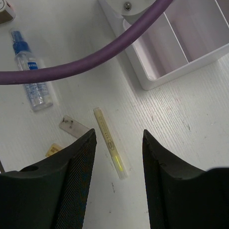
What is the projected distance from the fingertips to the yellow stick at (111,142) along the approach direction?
To be level with the yellow stick at (111,142), the gripper must still advance 74 millimeters.

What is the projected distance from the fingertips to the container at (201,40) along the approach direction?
To be level with the container at (201,40), the gripper must still advance 169 millimeters.

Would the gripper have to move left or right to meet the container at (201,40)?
Relative to my fingers, the container at (201,40) is on my right.

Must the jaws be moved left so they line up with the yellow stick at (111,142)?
Yes.

